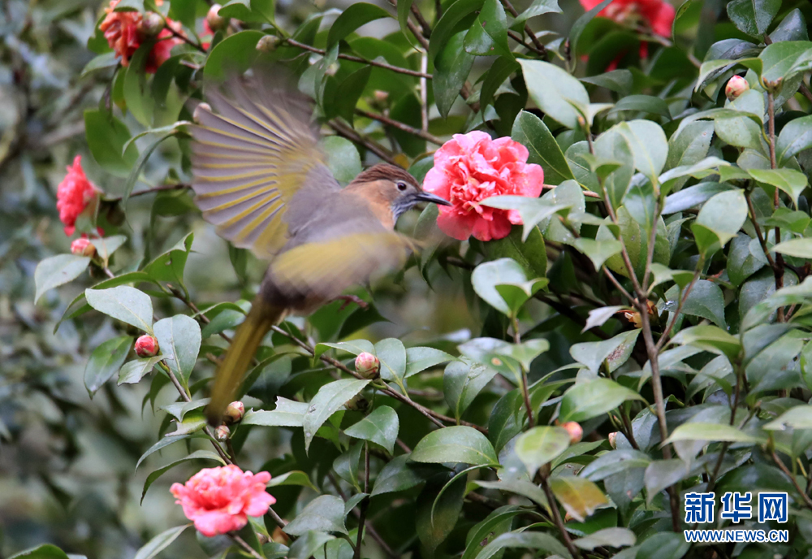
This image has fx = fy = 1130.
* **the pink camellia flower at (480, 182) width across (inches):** 2.7
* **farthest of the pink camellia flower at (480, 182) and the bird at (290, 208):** bird
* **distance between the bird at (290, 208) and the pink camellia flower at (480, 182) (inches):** 8.2
